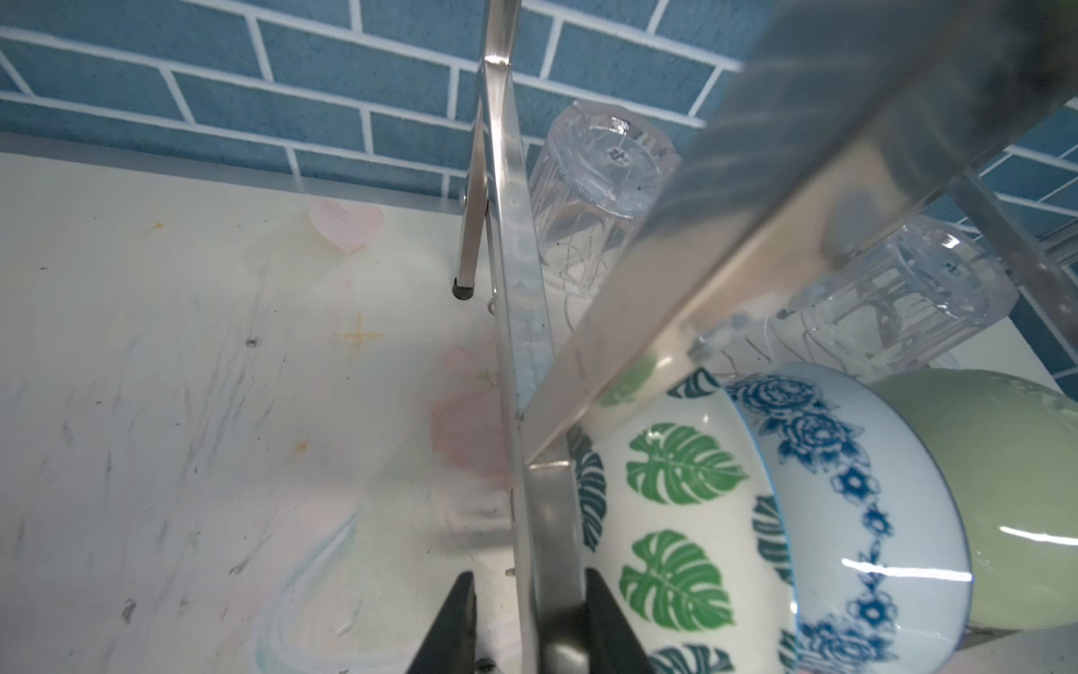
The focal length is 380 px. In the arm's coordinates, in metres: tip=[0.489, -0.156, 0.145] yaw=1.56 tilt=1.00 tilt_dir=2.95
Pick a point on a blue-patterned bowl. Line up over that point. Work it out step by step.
Blue-patterned bowl: at (866, 504)
Where the gripper would land: (521, 587)
Gap right in the picture ≈ 0.102 m
Gap up in the picture ≈ 0.020 m
Picture right, in the arm's axes = (cos(yaw), sin(yaw)) = (cos(1.56), sin(1.56)) = (0.011, 1.000)
Picture up, in the arm's axes = (-sin(yaw), cos(yaw)) = (-1.000, 0.011)
Move = gap right × picture right + gap up × picture up = 0.102 × (0.011, 1.000) + 0.020 × (-1.000, 0.011) = (-0.019, 0.102) m
Target = tip + move = (0.489, -0.156) + (-0.019, 0.102) = (0.470, -0.054) m
Length of the move = √((-0.019)² + 0.102²) = 0.104 m
Lined up already (within 0.02 m)? 0.104 ≥ 0.02, so no
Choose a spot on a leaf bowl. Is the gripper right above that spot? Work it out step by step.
Leaf bowl: at (683, 527)
Where the gripper would land: (521, 587)
Gap right in the picture ≈ 0.037 m
Gap up in the picture ≈ 0.011 m
Picture right, in the arm's axes = (cos(yaw), sin(yaw)) = (cos(1.56), sin(1.56)) = (0.011, 1.000)
Picture up, in the arm's axes = (-sin(yaw), cos(yaw)) = (-1.000, 0.011)
Move = gap right × picture right + gap up × picture up = 0.037 × (0.011, 1.000) + 0.011 × (-1.000, 0.011) = (-0.011, 0.037) m
Target = tip + move = (0.489, -0.156) + (-0.011, 0.037) = (0.478, -0.119) m
Length of the move = √((-0.011)² + 0.037²) = 0.039 m
Lined up (within 0.02 m)? 0.039 ≥ 0.02, so no
